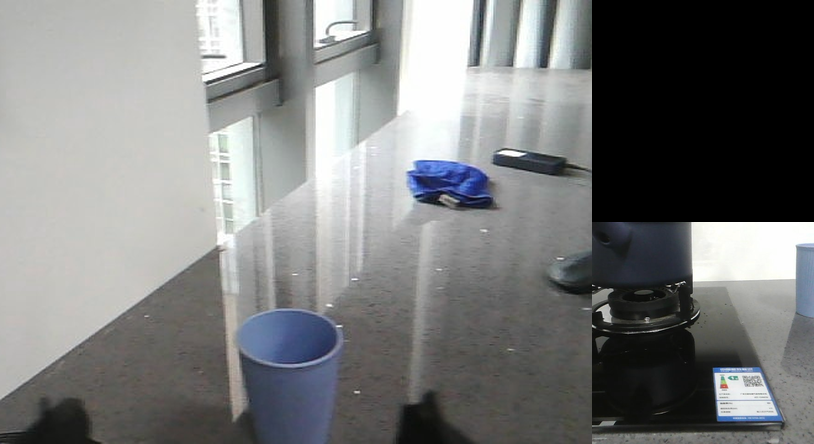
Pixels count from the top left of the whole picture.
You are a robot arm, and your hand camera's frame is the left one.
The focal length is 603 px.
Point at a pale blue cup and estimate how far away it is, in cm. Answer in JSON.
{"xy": [289, 383], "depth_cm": 43.1}
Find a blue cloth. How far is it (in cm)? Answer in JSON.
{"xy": [449, 184], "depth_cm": 101.2}
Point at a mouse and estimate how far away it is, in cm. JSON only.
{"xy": [591, 270], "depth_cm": 71.1}
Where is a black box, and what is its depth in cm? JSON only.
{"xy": [529, 160], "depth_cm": 113.5}
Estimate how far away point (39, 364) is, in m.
0.607
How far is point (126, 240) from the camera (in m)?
0.686
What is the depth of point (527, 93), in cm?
181.6
